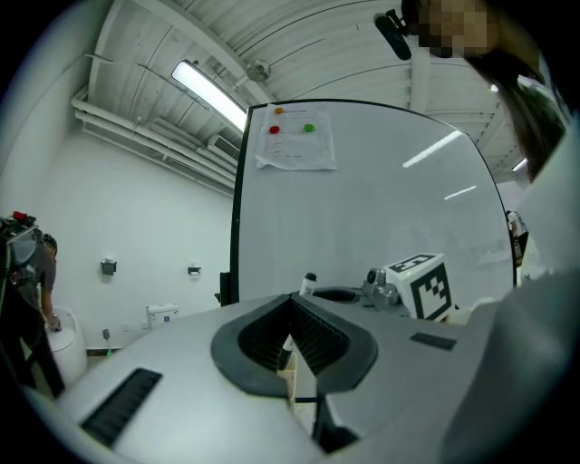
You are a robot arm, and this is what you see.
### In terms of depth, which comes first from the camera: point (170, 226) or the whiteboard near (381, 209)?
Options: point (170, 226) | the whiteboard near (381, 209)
the whiteboard near (381, 209)

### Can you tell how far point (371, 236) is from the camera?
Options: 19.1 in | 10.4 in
10.4 in

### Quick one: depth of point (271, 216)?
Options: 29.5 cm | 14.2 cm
29.5 cm

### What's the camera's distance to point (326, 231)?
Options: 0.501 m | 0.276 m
0.276 m

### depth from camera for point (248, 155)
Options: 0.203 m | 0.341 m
0.341 m

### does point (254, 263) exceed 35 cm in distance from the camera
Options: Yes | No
No

